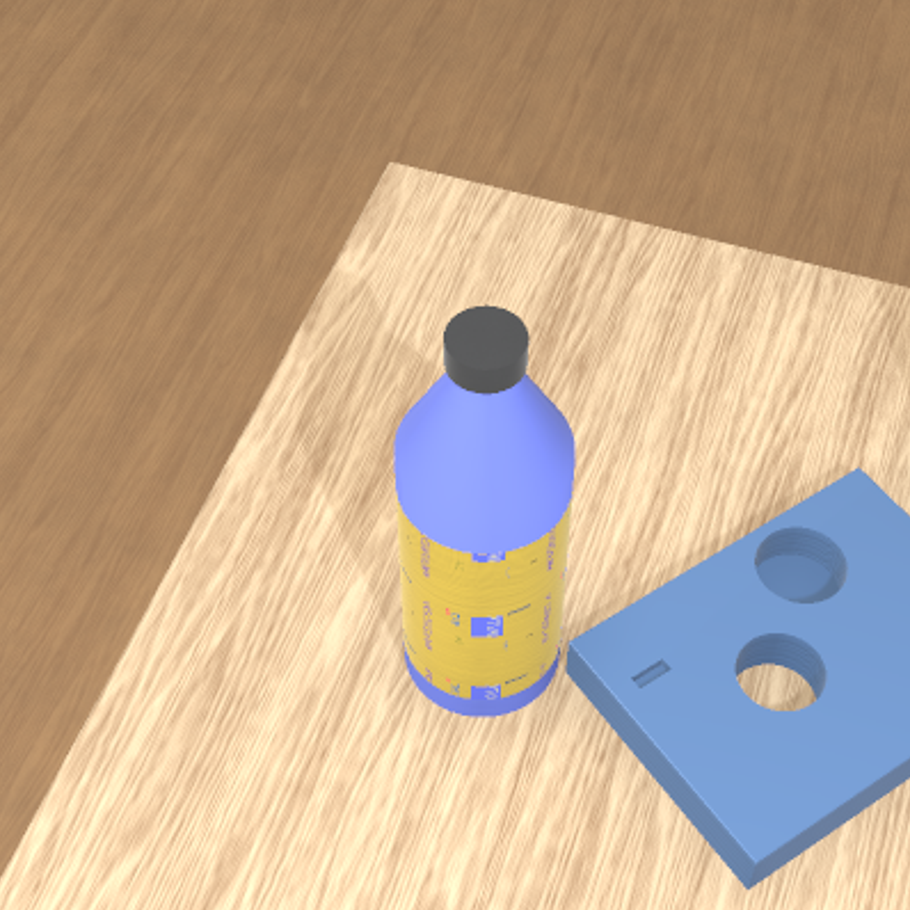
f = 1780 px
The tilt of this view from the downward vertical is 38°.
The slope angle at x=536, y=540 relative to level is 90°.
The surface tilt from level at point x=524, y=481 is 63°.
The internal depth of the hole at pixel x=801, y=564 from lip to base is 0.021m.
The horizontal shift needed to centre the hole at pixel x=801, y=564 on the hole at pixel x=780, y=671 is 0.057m.
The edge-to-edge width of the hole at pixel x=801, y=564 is 0.041m.
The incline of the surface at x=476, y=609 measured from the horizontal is 90°.
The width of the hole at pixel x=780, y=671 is 0.038m.
